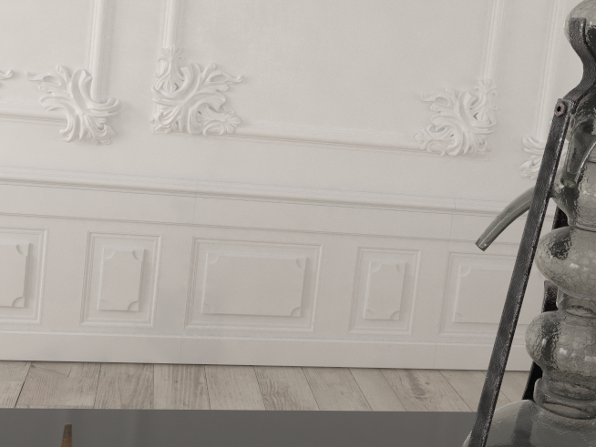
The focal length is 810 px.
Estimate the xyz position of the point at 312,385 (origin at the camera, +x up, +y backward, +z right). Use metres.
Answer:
(-0.68, -3.55, 0.06)

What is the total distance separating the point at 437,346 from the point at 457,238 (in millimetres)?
517

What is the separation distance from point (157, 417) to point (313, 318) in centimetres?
253

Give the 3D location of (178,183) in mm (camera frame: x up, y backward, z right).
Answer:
(171, -3422, -504)

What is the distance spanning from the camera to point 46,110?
3.26 meters

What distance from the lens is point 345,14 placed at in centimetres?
340

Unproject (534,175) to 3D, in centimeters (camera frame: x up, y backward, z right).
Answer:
(22, -370, 110)

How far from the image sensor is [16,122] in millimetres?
3281

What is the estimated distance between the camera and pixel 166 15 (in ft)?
10.7

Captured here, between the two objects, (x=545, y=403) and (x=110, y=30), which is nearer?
(x=545, y=403)

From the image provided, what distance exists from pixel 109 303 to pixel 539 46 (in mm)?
2213

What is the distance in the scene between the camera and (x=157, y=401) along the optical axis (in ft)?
10.7

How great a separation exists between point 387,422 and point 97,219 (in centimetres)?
241

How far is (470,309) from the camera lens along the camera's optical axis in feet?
12.5

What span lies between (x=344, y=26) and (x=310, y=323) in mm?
1331

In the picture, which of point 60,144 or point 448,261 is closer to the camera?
point 60,144

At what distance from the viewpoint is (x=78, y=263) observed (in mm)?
3448

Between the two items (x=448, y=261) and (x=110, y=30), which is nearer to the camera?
(x=110, y=30)

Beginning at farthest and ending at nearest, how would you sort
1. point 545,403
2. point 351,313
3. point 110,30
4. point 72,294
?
point 351,313, point 72,294, point 110,30, point 545,403

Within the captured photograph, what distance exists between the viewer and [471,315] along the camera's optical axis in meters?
3.81

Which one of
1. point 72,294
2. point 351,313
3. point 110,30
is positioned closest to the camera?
point 110,30

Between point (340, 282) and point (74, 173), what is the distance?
1.25 metres

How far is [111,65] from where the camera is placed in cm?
329
